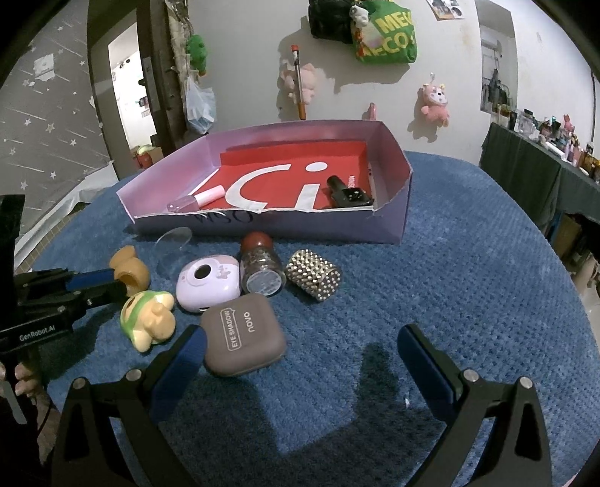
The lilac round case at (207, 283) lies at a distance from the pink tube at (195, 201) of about 150 mm.
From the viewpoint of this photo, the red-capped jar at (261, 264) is 153 mm away.
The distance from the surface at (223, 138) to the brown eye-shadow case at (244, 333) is 369 mm.
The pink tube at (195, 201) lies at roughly 257 mm from the camera.
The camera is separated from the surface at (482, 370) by 91 mm.
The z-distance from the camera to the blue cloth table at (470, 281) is 146 mm.
